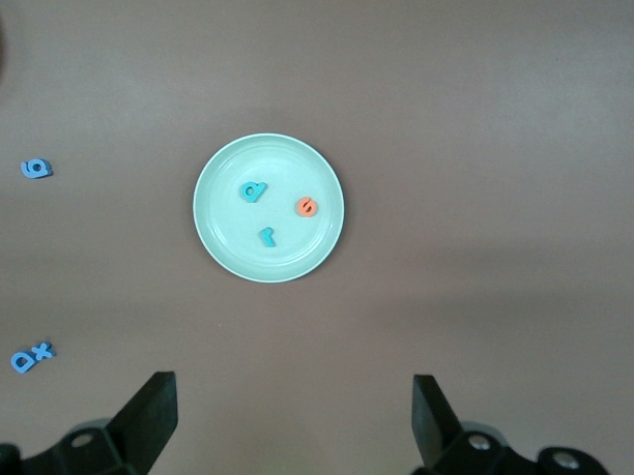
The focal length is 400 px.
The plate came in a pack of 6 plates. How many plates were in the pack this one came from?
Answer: 6 plates
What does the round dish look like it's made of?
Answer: It looks like it's made of smooth plastic.
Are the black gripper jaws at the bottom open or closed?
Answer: Wide open
Let me know the depth of the green plate seen at x=223, y=251.
Answer: About 55.0 centimeters
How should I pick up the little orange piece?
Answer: Pinch it gently by its outer edges, since it's small and easy to knock away.
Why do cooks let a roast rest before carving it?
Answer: Resting helps the meat hold on to its juices when it's cut.
What distance is the spot at x=267, y=385 from the camera at?
Answer: About 60.5 centimeters
